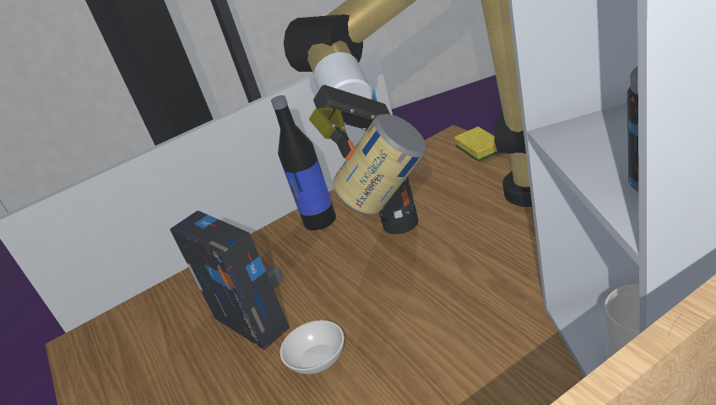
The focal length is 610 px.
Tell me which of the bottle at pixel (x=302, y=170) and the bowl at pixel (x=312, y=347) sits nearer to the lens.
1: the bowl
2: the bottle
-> 1: the bowl
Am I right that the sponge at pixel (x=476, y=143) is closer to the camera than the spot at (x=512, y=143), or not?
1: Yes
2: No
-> 2: No
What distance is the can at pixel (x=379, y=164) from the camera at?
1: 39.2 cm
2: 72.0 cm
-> 2: 72.0 cm
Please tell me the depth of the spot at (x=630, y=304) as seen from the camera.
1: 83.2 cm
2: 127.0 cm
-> 1: 83.2 cm
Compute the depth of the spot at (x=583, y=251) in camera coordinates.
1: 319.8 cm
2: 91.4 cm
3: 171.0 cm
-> 2: 91.4 cm
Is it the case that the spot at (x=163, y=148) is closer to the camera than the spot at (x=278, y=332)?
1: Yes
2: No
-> 2: No
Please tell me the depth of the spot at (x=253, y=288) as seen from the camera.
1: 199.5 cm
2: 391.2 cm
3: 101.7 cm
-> 3: 101.7 cm
